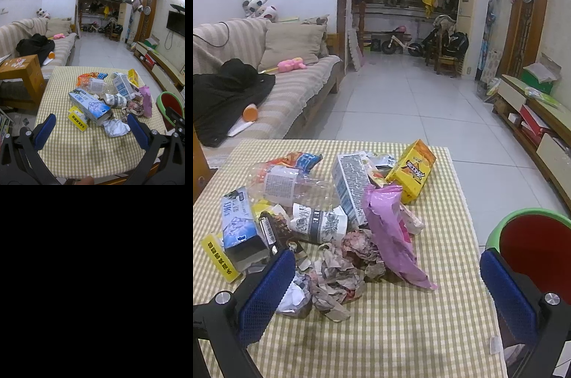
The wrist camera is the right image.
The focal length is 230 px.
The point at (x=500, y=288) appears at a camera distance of 8.1 cm.
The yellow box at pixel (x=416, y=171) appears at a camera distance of 39.8 cm.
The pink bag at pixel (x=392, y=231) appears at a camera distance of 22.9 cm.
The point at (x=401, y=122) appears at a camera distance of 161.6 cm.
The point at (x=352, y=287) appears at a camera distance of 24.2 cm.
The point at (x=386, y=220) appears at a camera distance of 22.7 cm.
